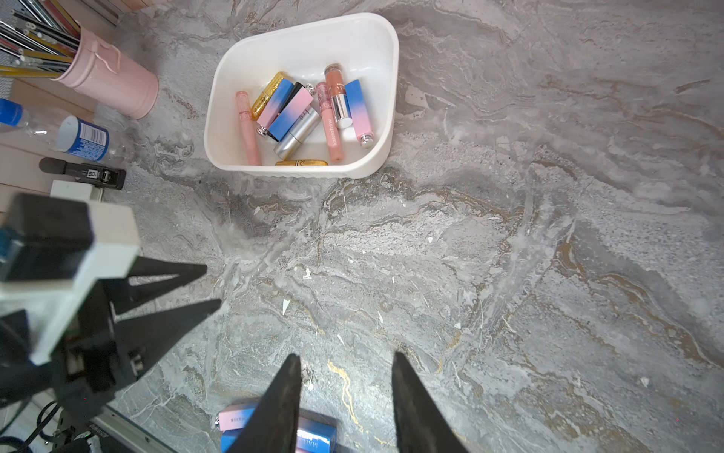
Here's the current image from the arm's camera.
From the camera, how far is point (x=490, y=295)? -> 10.1 inches
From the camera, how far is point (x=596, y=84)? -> 9.8 inches
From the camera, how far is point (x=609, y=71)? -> 9.7 inches
